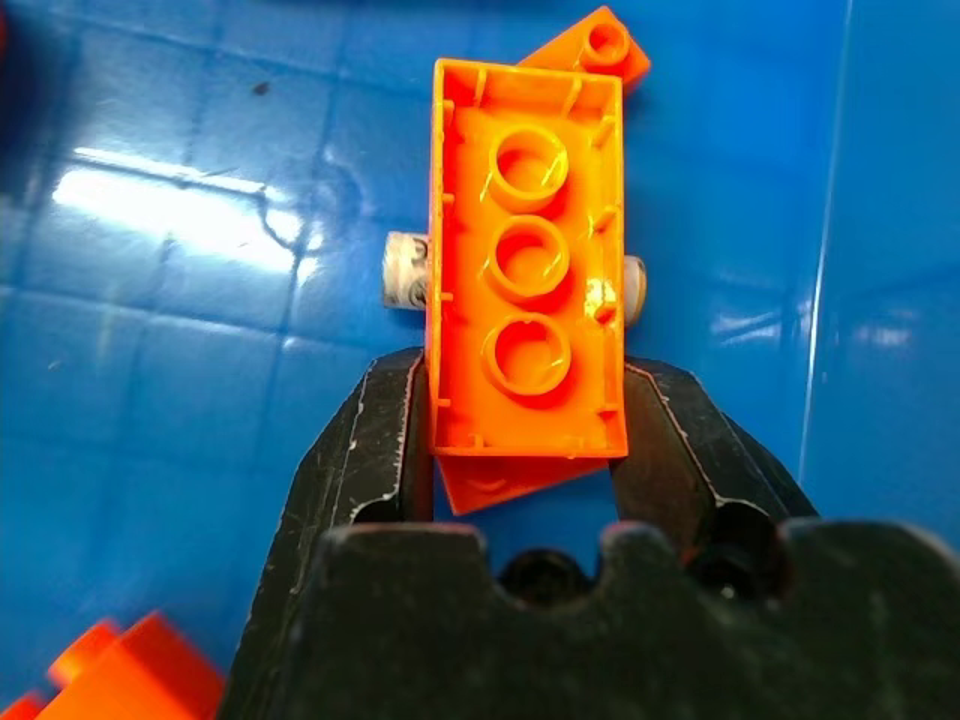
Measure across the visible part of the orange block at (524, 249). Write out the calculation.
Actual span ≈ 6.6 cm
Edges: (522, 68), (527, 457)
Apparent span = √((527 - 522)² + (457 - 68)²) = 389 px
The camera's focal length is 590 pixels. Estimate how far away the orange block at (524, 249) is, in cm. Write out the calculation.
Depth = focal length × actual span / apparent span = 590 × 6.6 / 389 = 10.0 cm
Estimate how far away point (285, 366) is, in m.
0.11
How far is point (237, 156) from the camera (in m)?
0.11
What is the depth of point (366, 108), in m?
0.11
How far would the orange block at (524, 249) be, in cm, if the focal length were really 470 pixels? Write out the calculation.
Depth = focal length × actual span / apparent span = 470 × 6.6 / 389 = 8.0 cm
